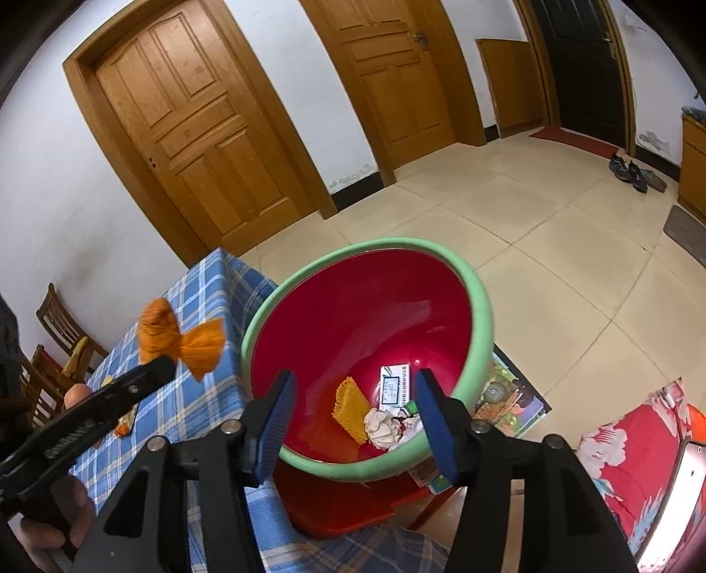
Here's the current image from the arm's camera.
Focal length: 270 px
**Question:** what depth is the spot at pixel column 378, row 177 at
**Answer:** Roughly 1.57 meters from the viewpoint.

**Question:** the camera and the spot at pixel column 267, row 231 more than 1 meter apart? True or false?
**Answer:** True.

**Question:** Distance of the spot at pixel column 556, row 352 relative to the spot at pixel column 378, row 177?
**Answer:** roughly 1.41 meters

**Question:** What is the direct line distance between the spot at pixel column 493, row 124 and the spot at pixel column 418, row 295?
**Answer:** approx 2.18 meters

**Question:** How far is the spot at pixel column 556, row 352 from where the picture was taken?
**Answer:** 0.60 meters from the camera.

**Question:** Depth estimate for the spot at pixel column 493, row 124, please.
**Answer:** Depth: 1.58 meters.

